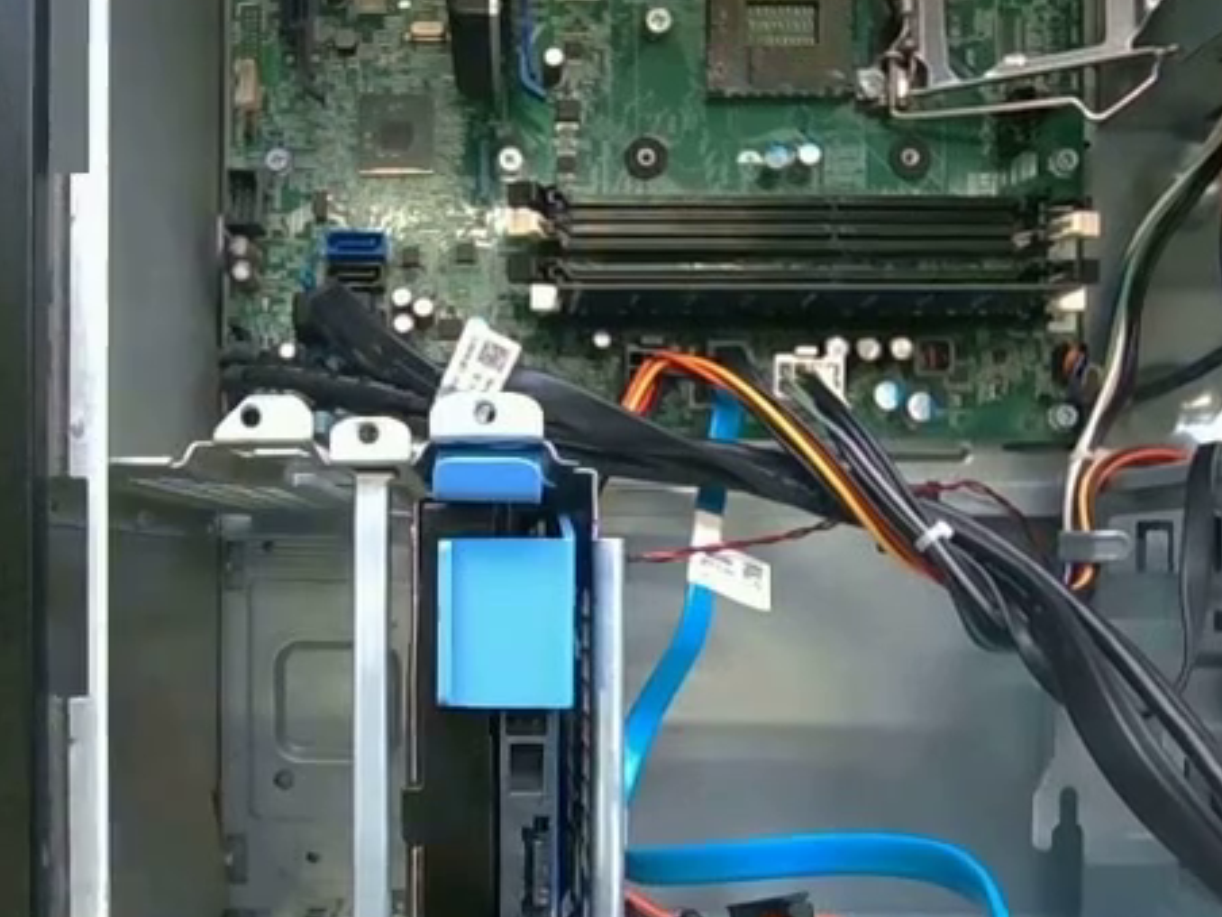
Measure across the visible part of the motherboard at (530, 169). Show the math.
Physical size: about 24.2 cm
Endpoints: (231, 163), (1082, 181)
Size in the image = sqrt((1082 - 231)^2 + (181 - 163)^2) = 851 px
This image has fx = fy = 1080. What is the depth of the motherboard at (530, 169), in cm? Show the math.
Depth = focal length * physical size / size in the image = 1080 * 24.2 / 851 = 30.7 cm
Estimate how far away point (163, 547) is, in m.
0.26
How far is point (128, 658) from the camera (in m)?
0.24
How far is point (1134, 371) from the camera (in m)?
0.30
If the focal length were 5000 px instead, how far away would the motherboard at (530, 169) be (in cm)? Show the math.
Depth = focal length * physical size / size in the image = 5000 * 24.2 / 851 = 142.2 cm
